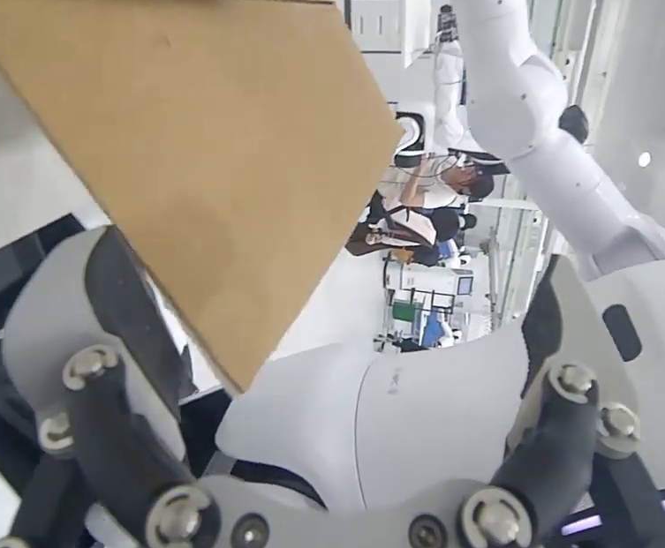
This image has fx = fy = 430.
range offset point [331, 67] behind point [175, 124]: 12.6 centimeters
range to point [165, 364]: 10.1 centimeters
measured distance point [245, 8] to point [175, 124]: 10.0 centimeters
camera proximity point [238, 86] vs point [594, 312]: Point [594, 312]
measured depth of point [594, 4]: 542.9 centimeters
